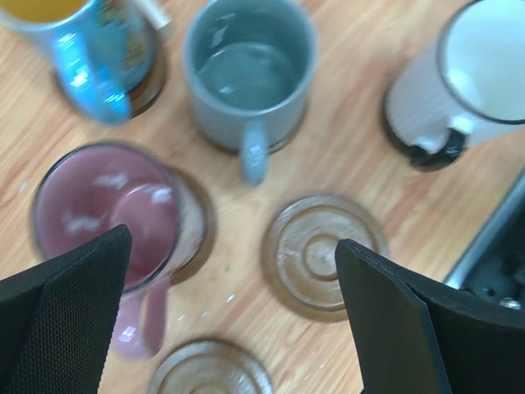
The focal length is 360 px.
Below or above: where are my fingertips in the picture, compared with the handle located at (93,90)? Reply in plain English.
In the picture, the fingertips are below the handle located at (93,90).

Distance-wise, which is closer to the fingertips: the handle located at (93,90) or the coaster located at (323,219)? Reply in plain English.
It's the handle that's closer.

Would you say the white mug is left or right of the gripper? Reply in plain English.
Confirmed: right.

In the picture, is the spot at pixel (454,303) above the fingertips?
No.

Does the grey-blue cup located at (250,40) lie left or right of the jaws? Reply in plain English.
Right.

